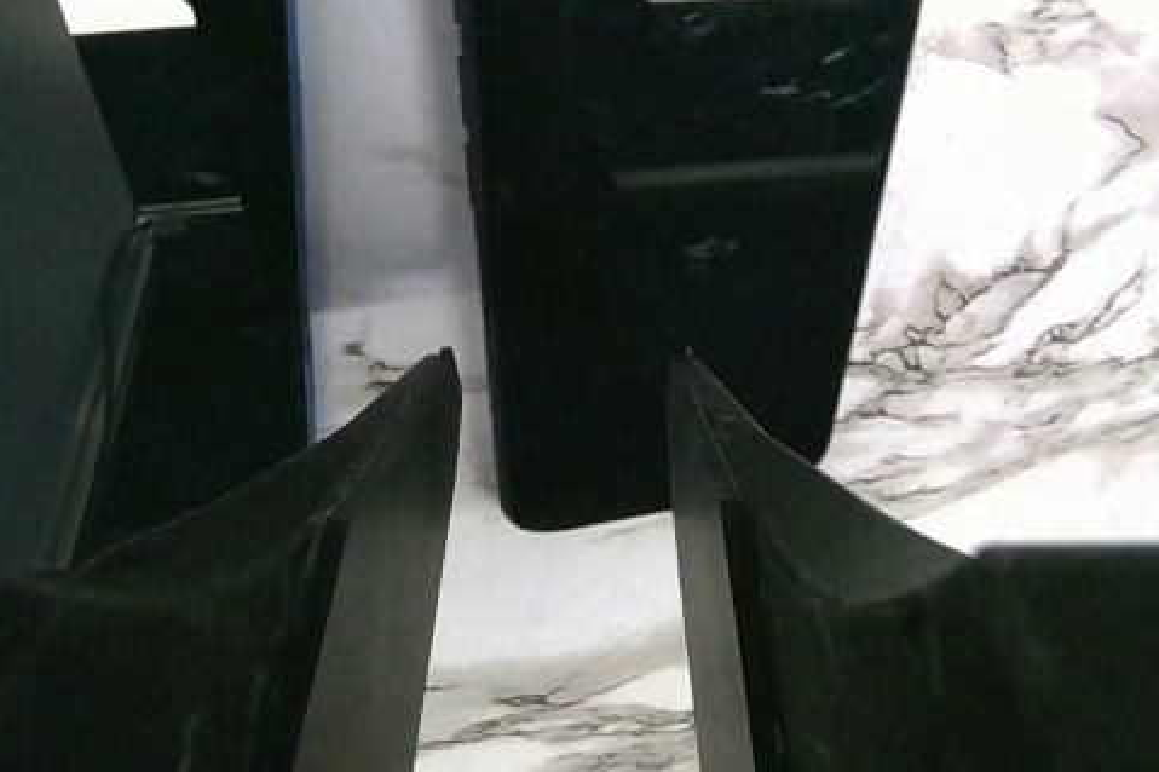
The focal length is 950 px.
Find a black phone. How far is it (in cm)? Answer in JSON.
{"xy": [707, 78], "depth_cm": 14.8}
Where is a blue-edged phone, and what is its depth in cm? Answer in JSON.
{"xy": [136, 105], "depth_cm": 12.6}
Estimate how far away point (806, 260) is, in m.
0.173
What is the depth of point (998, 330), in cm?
20.9
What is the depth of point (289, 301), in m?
0.149
